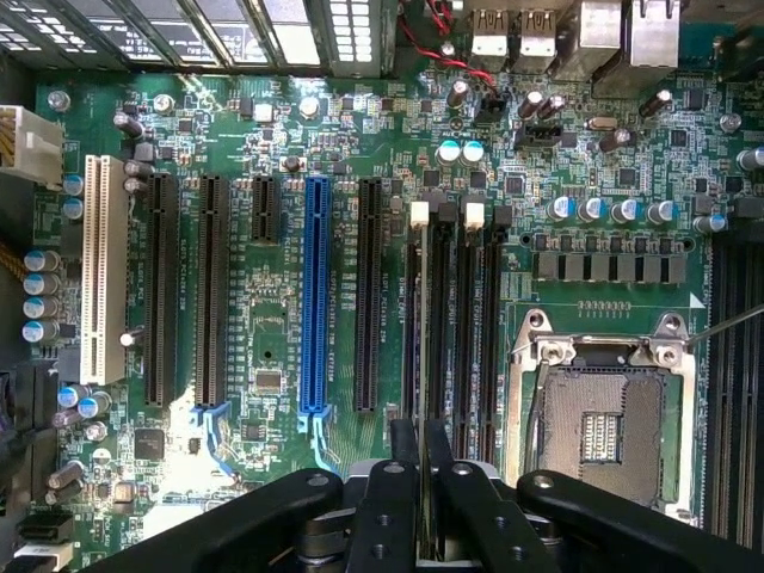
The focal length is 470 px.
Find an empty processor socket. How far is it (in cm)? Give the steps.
Position in the image: (597, 418)
Edge pixels: (509, 405), (693, 414)
Apparent span = √((693 − 509)² + (414 − 405)²) = 184 px
True span ≈ 7.6 cm
Depth = focal length × true span / apparent span = 470 × 7.6 / 184 = 19.4 cm
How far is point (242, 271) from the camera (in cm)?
18.8
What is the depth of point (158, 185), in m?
0.18
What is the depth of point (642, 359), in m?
0.19
